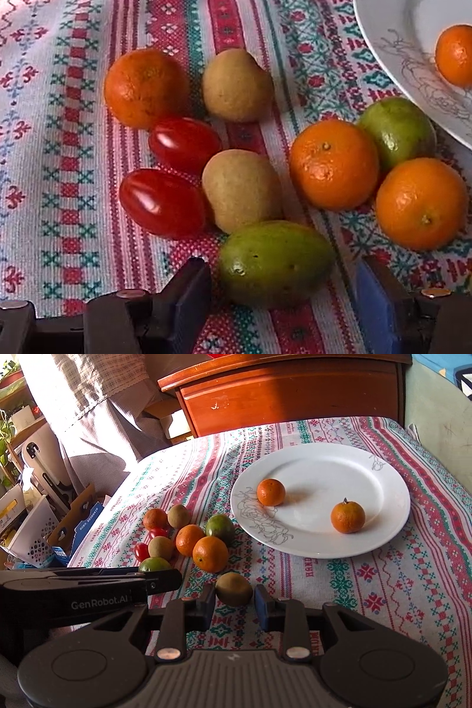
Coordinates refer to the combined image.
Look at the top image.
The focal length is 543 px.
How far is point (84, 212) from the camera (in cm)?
17.7
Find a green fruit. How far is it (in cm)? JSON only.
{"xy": [276, 262], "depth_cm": 15.6}
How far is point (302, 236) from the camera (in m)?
0.164
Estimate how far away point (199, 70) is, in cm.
22.8
